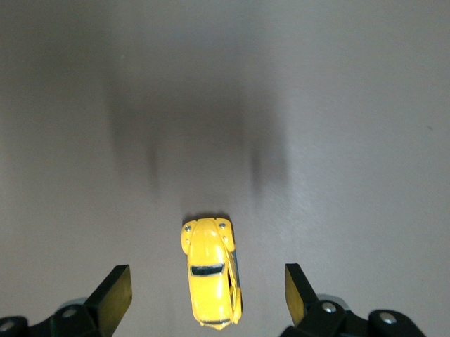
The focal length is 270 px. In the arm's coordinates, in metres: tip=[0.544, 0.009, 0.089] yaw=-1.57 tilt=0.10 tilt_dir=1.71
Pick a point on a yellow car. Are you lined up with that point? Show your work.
Yellow car: pixel (207, 236)
Spot straight below the gripper: (220, 232)
Gap right in the image ~ -0.011 m
Gap up in the image ~ -0.002 m
Image right, in the arm's axes = (cos(yaw), sin(yaw)) = (cos(-1.57), sin(-1.57)) = (0.001, -1.000)
Image up, in the arm's axes = (-sin(yaw), cos(yaw)) = (1.000, 0.001)
Move = gap right * image right + gap up * image up = -0.011 * (0.001, -1.000) + (-0.002) * (1.000, 0.001) = (-0.002, 0.011) m
Goal = tip + move = (0.544, 0.009) + (-0.002, 0.011) = (0.542, 0.020) m
Length of the move = sqrt((-0.002)**2 + 0.011**2) = 0.011 m
Lined up (within 0.02 m)? 0.011 < 0.02, so yes
